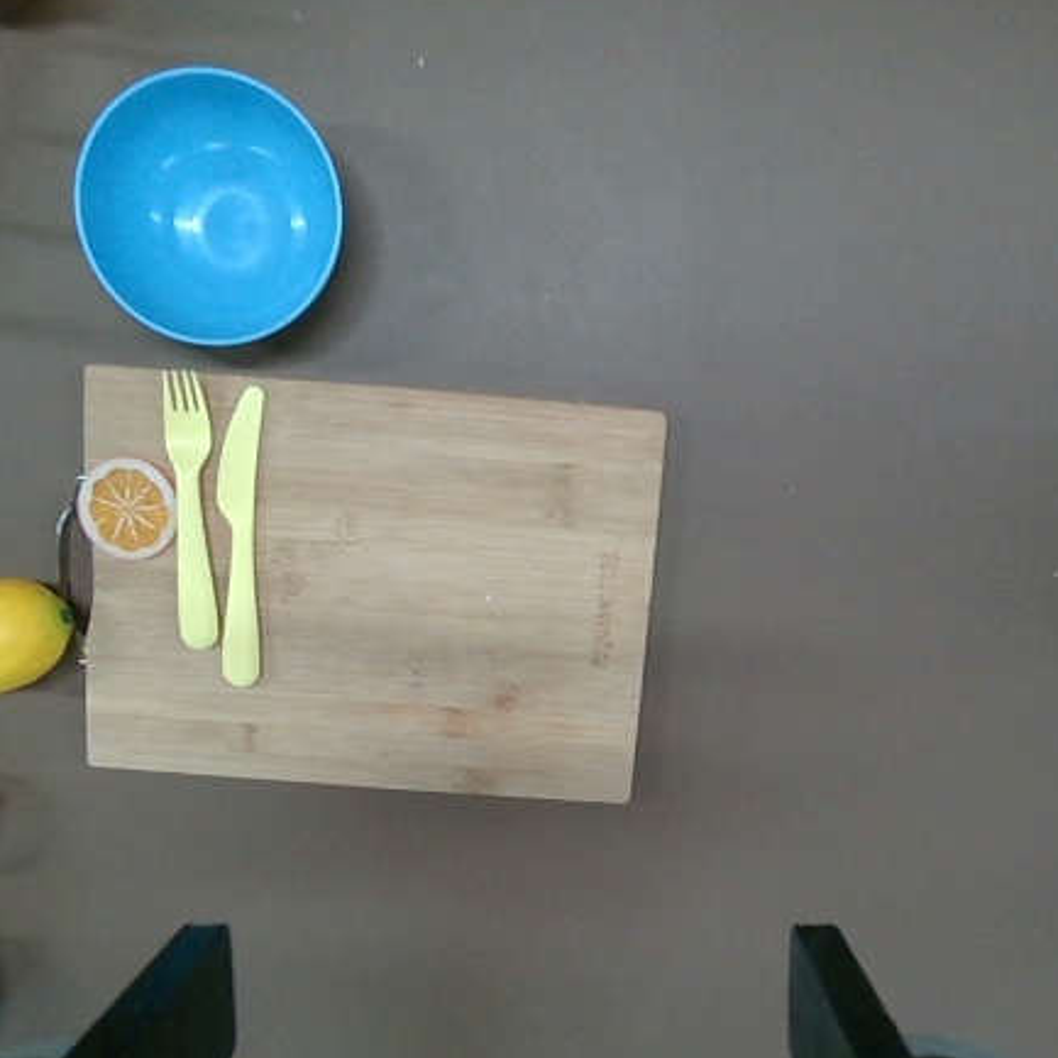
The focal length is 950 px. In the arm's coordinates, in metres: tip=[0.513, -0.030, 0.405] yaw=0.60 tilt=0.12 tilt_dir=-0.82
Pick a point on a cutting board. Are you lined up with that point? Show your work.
Cutting board: pixel (458, 546)
Going straight down, the gripper lands at: (541, 554)
Gap right in the picture: about -0.049 m
Gap up in the picture: about 0.007 m
Picture right, in the arm's axes = (cos(yaw), sin(yaw)) = (cos(0.60), sin(0.60)) = (0.825, 0.565)
Picture up, in the arm's axes = (-sin(yaw), cos(yaw)) = (-0.565, 0.825)
Move = gap right * picture right + gap up * picture up = -0.049 * (0.825, 0.565) + 0.007 * (-0.565, 0.825) = (-0.044, -0.022) m
Target = tip + move = (0.513, -0.030) + (-0.044, -0.022) = (0.469, -0.052) m
Distance to move = sqrt((-0.044)^2 + (-0.022)^2) = 0.049 m
Lined up (within 0.02 m)? 0.049 >= 0.02, so no
